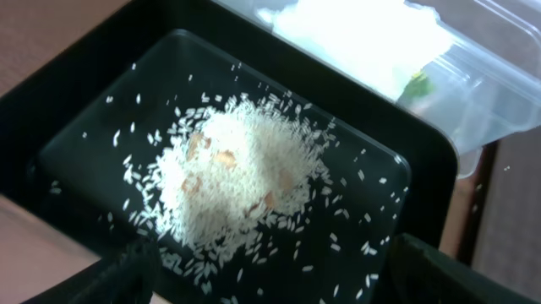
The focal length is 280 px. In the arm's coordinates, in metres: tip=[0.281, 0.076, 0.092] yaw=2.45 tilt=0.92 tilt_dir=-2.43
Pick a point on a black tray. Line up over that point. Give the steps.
Black tray: pixel (42, 105)
Where the gripper would land: (239, 265)
Gap right in the picture ≈ -0.137 m
Gap up in the picture ≈ 0.093 m
Picture right, in the arm's axes = (cos(yaw), sin(yaw)) = (cos(2.45), sin(2.45)) = (-0.770, 0.638)
Picture up, in the arm's axes = (-sin(yaw), cos(yaw)) = (-0.638, -0.770)
Move = gap right × picture right + gap up × picture up = -0.137 × (-0.770, 0.638) + 0.093 × (-0.638, -0.770) = (0.046, -0.159) m
Goal = tip + move = (0.281, 0.076) + (0.046, -0.159) = (0.327, -0.083) m
Distance to move = √(0.046² + (-0.159)²) = 0.166 m
Lined up to begin with (within 0.02 m)? 0.166 ≥ 0.02, so no
